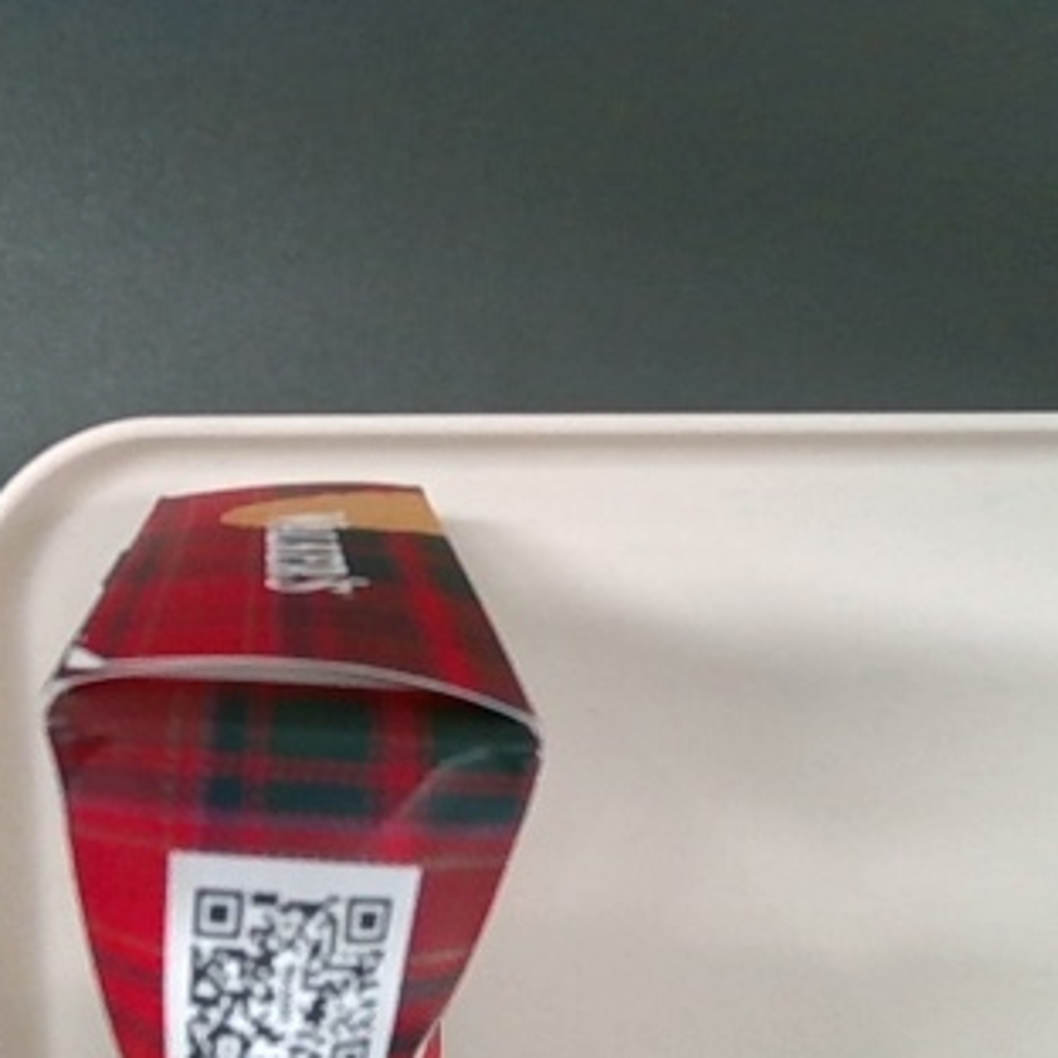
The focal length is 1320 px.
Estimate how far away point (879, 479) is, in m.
0.237
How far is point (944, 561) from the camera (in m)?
0.241
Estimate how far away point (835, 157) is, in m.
0.229
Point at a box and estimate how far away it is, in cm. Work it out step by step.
Position in the image: (296, 835)
Endpoints: (99, 988), (485, 914)
Size in pixels = √((485 - 99)² + (988 - 914)²) = 393 px
True size ≈ 3.5 cm
Depth = focal length × true size / size in pixels = 1320 × 3.5 / 393 = 11.8 cm
